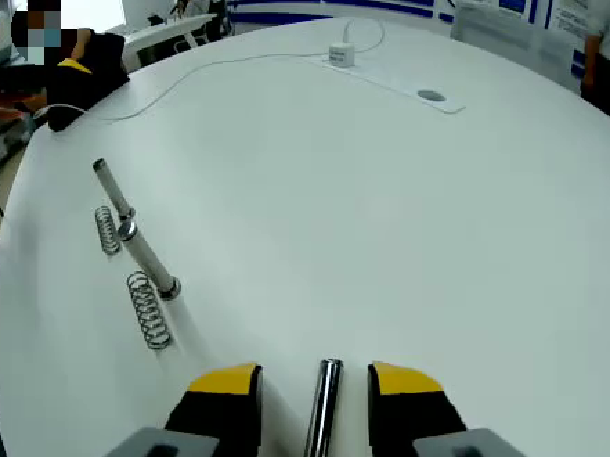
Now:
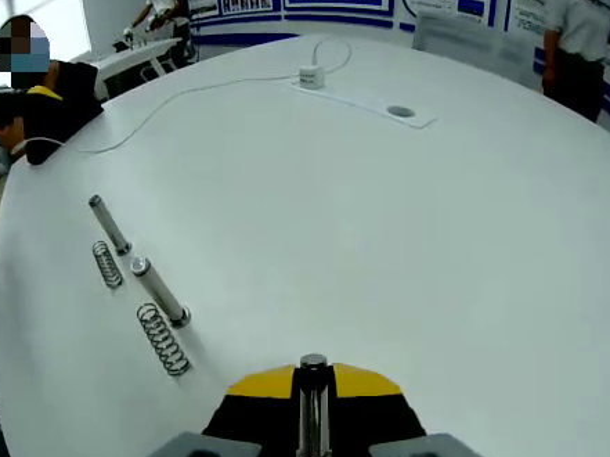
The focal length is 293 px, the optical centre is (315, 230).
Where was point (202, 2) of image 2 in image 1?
out of view
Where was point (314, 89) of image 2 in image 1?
[344, 67]
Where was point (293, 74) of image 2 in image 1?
[324, 51]
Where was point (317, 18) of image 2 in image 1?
[356, 3]
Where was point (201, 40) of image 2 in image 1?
[237, 18]
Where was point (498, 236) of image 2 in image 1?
[523, 236]
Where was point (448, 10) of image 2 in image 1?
[489, 4]
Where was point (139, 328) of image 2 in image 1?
[128, 297]
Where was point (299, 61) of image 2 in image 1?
[330, 39]
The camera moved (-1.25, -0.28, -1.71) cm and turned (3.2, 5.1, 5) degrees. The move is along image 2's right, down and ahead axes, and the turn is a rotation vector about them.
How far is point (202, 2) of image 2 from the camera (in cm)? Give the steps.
Match in image 1: out of view, so can't triangulate
Depth ≈ 281.4 cm
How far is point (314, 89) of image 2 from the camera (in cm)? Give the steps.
Match in image 1: (344, 67)
Lens distortion: too large to triangulate
Depth ≈ 45.5 cm
